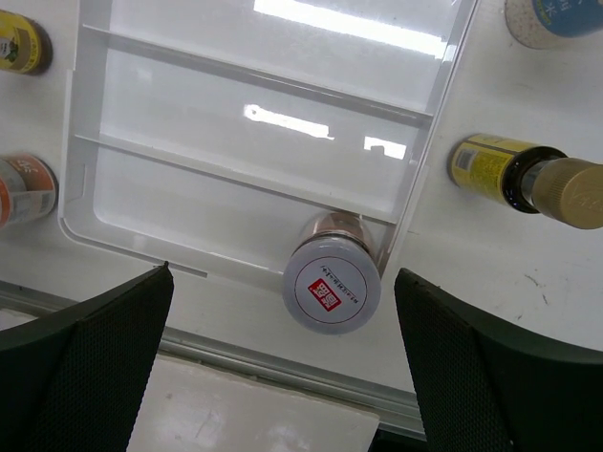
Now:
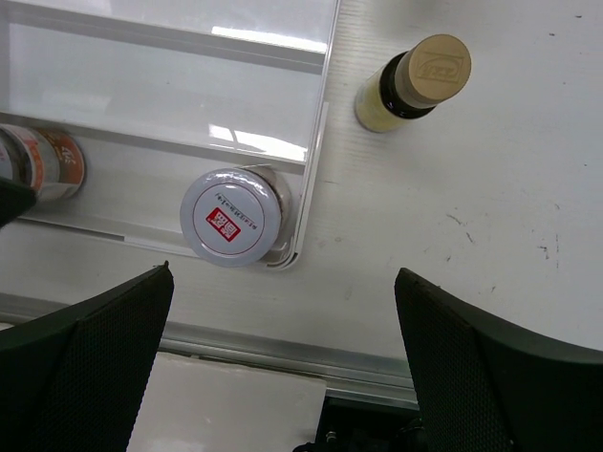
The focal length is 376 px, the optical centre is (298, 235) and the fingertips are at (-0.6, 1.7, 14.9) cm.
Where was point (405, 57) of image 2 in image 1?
[554, 172]
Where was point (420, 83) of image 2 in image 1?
[568, 210]
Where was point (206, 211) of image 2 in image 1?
[309, 281]
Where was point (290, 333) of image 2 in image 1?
[349, 367]
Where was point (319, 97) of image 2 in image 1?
[421, 160]
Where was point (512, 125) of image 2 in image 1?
out of view
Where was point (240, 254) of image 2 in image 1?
[336, 324]
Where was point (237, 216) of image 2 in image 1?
[340, 289]
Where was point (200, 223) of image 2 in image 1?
[301, 290]
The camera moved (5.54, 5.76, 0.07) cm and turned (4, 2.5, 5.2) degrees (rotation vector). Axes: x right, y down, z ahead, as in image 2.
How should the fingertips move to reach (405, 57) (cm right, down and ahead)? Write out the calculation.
Match in image 1: (554, 172)
Lens distortion: small
Corrected for the turn = (554, 172) rotated by (-4, -2.5, -5.2) degrees = (523, 179)
Disparity in y = 179 - 57 = 122 px
Pixels from centre = 179 - 235 = -56 px
Depth = (focal length * move down - pixels from centre * move ahead) / disparity = (376 * 5.76 - (-56) * 0.07) / 122 = (2165.76 - (-3.92)) / 122 = 2169.68 / 122 = 17.8 cm
Right of the camera = (x - centre x) * depth / focal length = (405 - 298) * 17.8 / 376 = 5.1 cm
Down from the camera = (y - centre y) * depth / focal length = (57 - 235) * 17.8 / 376 = -8.4 cm
Offset = (right, down, depth) - fingertips = (5.1, -8.4, 17.8) - (-0.6, 1.7, 14.9) = (5.7, -10.1, 2.9) cm
Is that point where the fingertips would close? no
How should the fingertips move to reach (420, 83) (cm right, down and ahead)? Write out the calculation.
Match in image 1: (568, 210)
Lens distortion: small
Corrected for the turn = (568, 210) rotated by (-4, -2.5, -5.2) degrees = (541, 214)
Disparity in y = 214 - 83 = 131 px
Pixels from centre = 214 - 235 = -21 px
Depth = (focal length * move down - pixels from centre * move ahead) / disparity = (376 * 5.76 - (-21) * 0.07) / 131 = (2165.76 - (-1.47)) / 131 = 2167.23 / 131 = 16.5 cm
Right of the camera = (x - centre x) * depth / focal length = (420 - 298) * 16.5 / 376 = 5.4 cm
Down from the camera = (y - centre y) * depth / focal length = (83 - 235) * 16.5 / 376 = -6.7 cm
Offset = (right, down, depth) - fingertips = (5.4, -6.7, 16.5) - (-0.6, 1.7, 14.9) = (6.0, -8.4, 1.6) cm
Is that point where the fingertips would close? no
